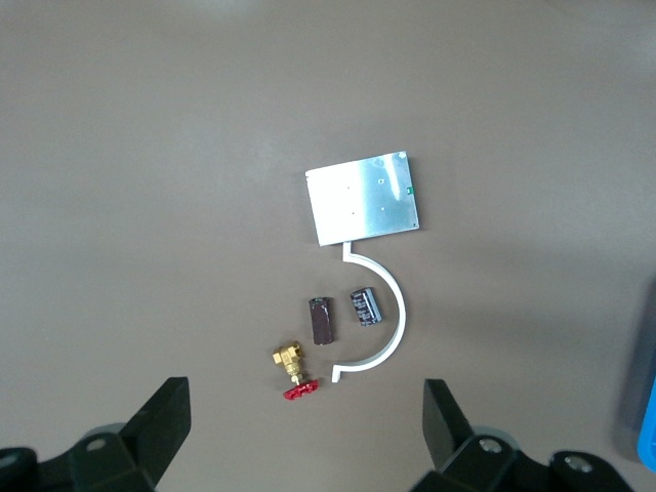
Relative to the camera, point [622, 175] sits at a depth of 49 centimeters.
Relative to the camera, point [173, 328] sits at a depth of 61 centimeters.
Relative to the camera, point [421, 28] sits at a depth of 51 centimeters.
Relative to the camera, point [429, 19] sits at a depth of 51 centimeters.
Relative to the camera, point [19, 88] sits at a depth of 60 centimeters.
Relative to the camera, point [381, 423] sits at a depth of 58 centimeters.
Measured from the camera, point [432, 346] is 55 centimeters away.
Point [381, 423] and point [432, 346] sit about 14 centimeters from each other.
